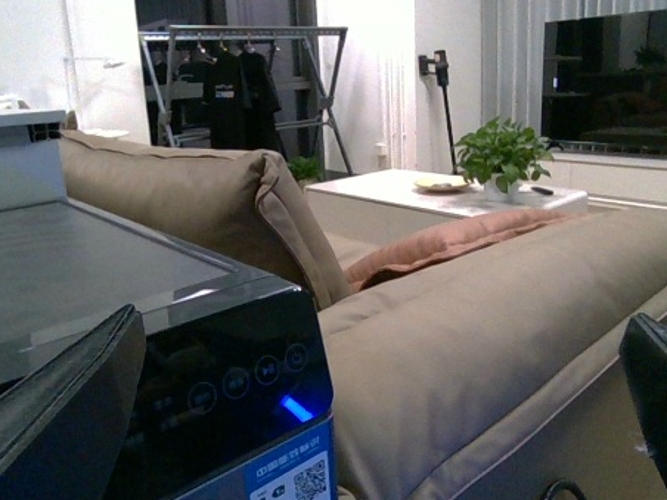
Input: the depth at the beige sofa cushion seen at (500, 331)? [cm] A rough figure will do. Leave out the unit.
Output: 66
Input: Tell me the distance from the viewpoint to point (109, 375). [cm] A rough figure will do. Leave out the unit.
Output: 9
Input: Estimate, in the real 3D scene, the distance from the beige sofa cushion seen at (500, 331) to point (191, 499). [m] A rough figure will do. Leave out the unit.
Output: 0.42
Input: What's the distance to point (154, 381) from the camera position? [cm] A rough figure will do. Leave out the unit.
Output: 33
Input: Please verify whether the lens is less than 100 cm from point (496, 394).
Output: Yes
